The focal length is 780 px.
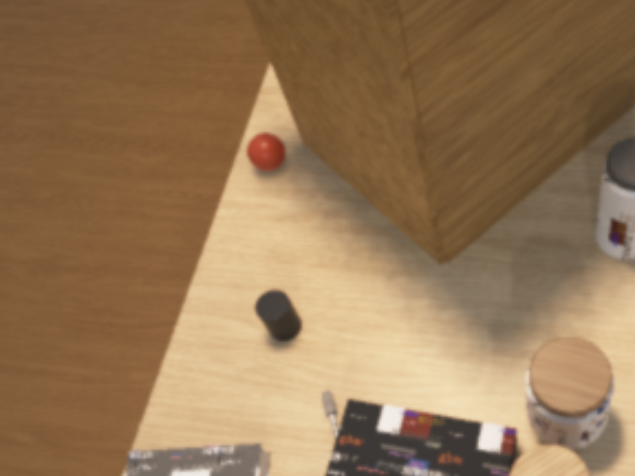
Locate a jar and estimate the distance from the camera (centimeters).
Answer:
[569,393], 66.2 centimeters

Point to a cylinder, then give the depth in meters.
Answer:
(278, 316), 0.836 meters

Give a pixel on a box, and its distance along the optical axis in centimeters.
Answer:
(422, 461), 72.7 centimeters

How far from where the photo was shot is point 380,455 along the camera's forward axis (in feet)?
2.43

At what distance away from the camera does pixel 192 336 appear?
0.91 meters

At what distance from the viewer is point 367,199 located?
95.4cm

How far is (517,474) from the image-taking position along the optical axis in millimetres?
618

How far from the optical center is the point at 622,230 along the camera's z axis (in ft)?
2.56

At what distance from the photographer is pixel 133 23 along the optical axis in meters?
2.50

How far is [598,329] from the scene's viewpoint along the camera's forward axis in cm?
79.2
